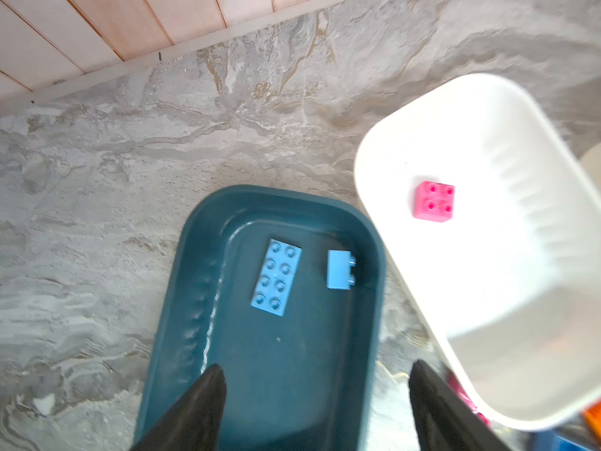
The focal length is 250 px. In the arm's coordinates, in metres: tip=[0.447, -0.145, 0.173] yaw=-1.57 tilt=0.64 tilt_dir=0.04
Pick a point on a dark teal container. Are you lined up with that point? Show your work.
Dark teal container: at (306, 343)
Going straight down, the gripper lands at: (318, 318)
Gap right in the picture ≈ -0.012 m
Gap up in the picture ≈ -0.021 m
Picture right, in the arm's axes = (cos(yaw), sin(yaw)) = (cos(-1.57), sin(-1.57)) = (0.001, -1.000)
Picture up, in the arm's axes = (-sin(yaw), cos(yaw)) = (1.000, 0.001)
Move = gap right × picture right + gap up × picture up = -0.012 × (0.001, -1.000) + (-0.021) × (1.000, 0.001) = (-0.021, 0.012) m
Goal = tip + move = (0.447, -0.145) + (-0.021, 0.012) = (0.426, -0.133) m
Distance to move = √((-0.021)² + 0.012²) = 0.024 m
Lined up (within 0.02 m)? 0.024 ≥ 0.02, so no
